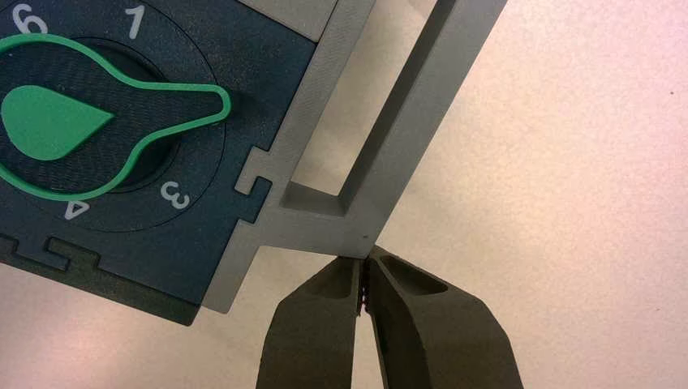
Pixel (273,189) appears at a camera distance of 4.2 in.
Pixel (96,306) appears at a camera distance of 8.6 in.
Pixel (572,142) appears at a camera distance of 8.6 in.
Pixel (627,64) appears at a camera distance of 8.3 in.
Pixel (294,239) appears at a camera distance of 4.5 in.
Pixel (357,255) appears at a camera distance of 4.7 in.
